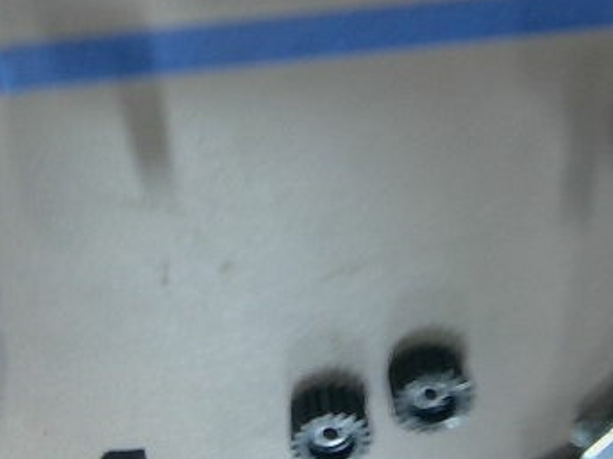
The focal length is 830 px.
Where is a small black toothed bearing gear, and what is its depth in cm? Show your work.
Pixel: (329, 413)
Edge pixels: (292, 425), (369, 425)
Apparent size = 369 - 292 = 77 px
Physical size: about 2.0 cm
Depth = focal length * physical size / apparent size = 830 * 2.0 / 77 = 21.6 cm
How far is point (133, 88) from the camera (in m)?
0.172
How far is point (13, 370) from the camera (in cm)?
20.4
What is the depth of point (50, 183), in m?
0.180
